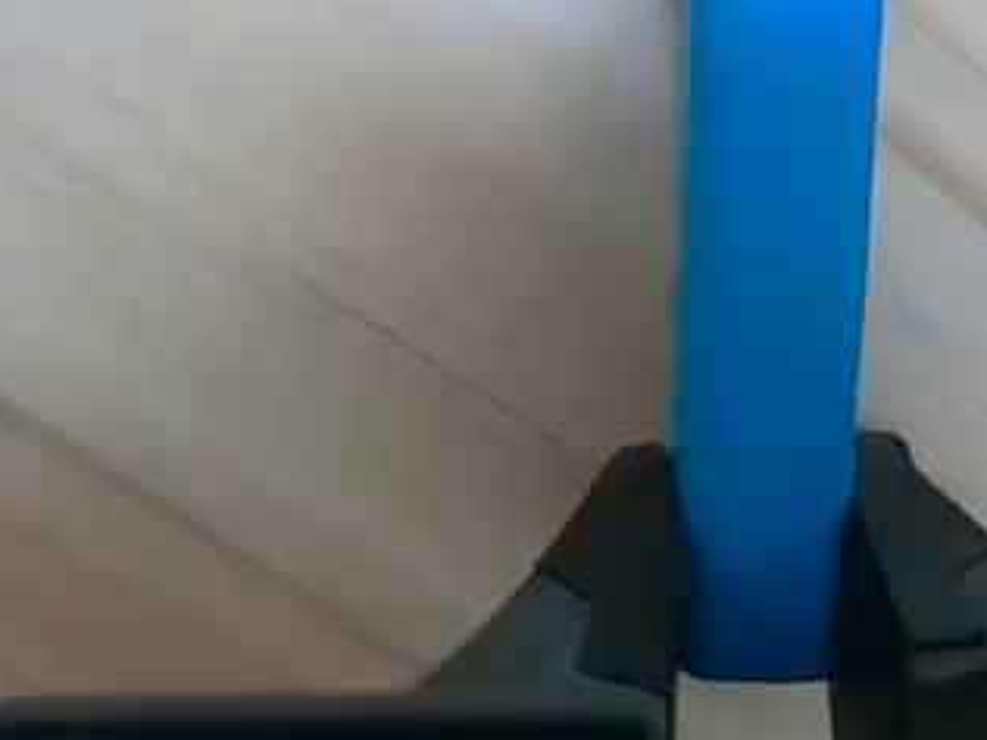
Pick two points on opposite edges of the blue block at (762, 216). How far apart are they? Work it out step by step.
Actual size ≈ 1.5 cm
Opposite edges: (681, 214), (872, 221)
Apparent size = sqrt((872 - 681)^2 + (221 - 214)^2) = 191 px
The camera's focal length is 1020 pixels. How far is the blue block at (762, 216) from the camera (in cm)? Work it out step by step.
Distance = focal length * actual size / apparent size = 1020 * 1.5 / 191 = 8.0 cm
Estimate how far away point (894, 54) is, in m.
0.10
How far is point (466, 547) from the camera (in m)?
0.11
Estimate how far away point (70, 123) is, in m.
0.10
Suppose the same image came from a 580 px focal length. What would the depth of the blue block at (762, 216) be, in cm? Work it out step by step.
Distance = focal length * actual size / apparent size = 580 * 1.5 / 191 = 4.6 cm
